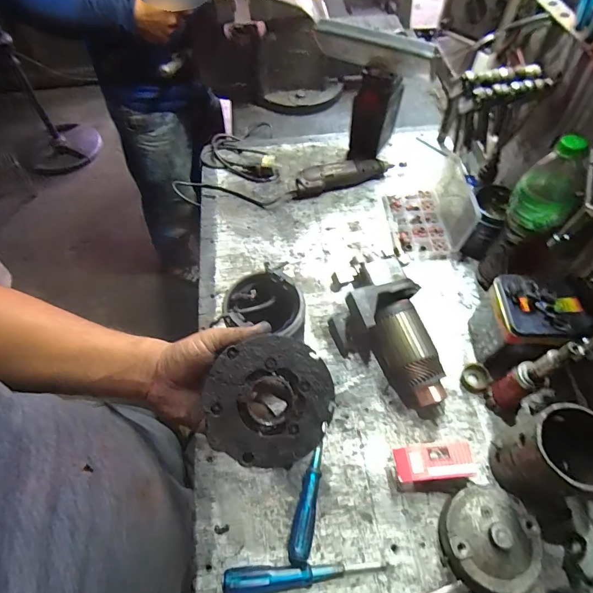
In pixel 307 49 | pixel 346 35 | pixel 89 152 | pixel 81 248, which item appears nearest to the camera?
pixel 346 35

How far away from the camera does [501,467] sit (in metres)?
0.531

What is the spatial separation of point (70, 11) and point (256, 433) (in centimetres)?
96.8

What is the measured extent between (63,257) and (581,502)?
2038 millimetres

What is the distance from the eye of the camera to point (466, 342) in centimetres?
66.1

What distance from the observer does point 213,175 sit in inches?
34.41

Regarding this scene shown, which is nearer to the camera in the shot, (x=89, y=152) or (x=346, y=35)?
(x=346, y=35)

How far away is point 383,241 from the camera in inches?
30.84

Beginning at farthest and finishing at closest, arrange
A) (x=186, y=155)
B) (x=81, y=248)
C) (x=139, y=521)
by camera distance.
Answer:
(x=81, y=248)
(x=186, y=155)
(x=139, y=521)

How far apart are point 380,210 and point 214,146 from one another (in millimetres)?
421

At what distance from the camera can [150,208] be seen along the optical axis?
135.8 cm

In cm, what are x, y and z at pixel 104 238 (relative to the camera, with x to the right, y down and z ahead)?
(-94.2, -28.5, 189.1)

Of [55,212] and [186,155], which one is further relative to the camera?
[55,212]

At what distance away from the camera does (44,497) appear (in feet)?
0.858

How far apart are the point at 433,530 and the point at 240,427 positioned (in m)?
0.325

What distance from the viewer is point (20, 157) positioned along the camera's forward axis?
2024 mm

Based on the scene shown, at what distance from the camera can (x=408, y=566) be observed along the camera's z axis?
49.9cm

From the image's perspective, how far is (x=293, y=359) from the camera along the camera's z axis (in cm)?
38.5

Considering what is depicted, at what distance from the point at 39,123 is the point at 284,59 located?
5.314 ft

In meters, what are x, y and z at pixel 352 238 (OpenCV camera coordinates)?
(0.110, -0.116, 0.782)

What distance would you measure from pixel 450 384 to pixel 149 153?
981mm

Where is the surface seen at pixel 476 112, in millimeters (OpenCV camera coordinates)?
(285, -292, 631)

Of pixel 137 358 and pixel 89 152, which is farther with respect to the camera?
pixel 89 152
